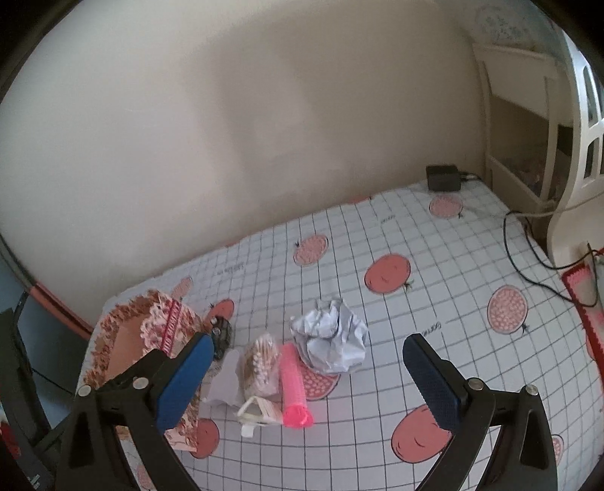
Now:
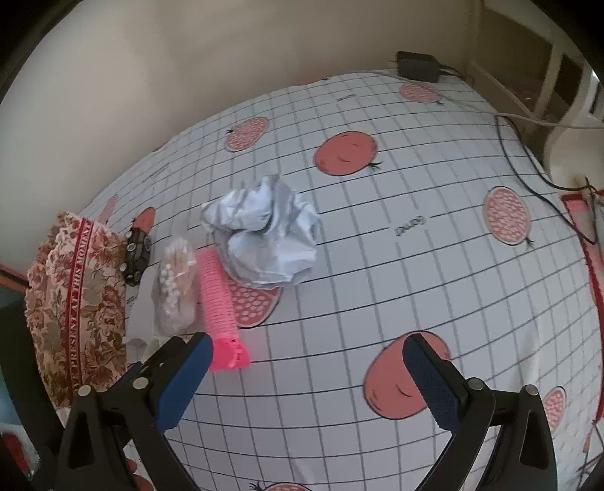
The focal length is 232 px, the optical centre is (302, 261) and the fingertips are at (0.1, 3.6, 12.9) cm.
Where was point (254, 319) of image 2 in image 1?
[318, 394]
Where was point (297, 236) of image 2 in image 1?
[353, 342]
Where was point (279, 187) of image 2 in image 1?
[343, 309]
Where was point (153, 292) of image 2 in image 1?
[237, 368]
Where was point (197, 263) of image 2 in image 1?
[281, 354]
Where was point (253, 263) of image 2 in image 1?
[324, 359]
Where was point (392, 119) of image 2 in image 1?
[423, 239]
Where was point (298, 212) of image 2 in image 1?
[355, 327]
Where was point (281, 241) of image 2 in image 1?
[343, 345]
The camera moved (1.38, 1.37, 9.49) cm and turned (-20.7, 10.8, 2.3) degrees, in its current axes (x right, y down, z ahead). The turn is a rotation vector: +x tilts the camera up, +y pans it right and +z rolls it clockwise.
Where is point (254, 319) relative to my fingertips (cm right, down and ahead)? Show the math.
In image 1: (318, 394)
Lens distortion: too large to triangulate
Depth: about 19.0 cm
Right of the camera: about -4.1 cm
Down from the camera: about 4.9 cm
From the fingertips = (right, down, depth) - fingertips = (-4.1, 4.9, 19.0) - (0.1, 3.6, 12.9) = (-4.2, 1.3, 6.1) cm
If I closed now, would that point be between the fingertips? no
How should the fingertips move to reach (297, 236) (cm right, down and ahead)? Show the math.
In image 1: (353, 342)
Lens distortion: too large to triangulate
Depth: about 16.0 cm
Right of the camera = (x - centre x) * depth / focal length = (297 - 302) * 16.0 / 232 = -0.3 cm
Down from the camera = (y - centre y) * depth / focal length = (236 - 261) * 16.0 / 232 = -1.7 cm
From the fingertips = (right, down, depth) - fingertips = (-0.3, -1.7, 16.0) - (0.1, 3.6, 12.9) = (-0.4, -5.3, 3.1) cm
If I closed now, would that point be between the fingertips? no
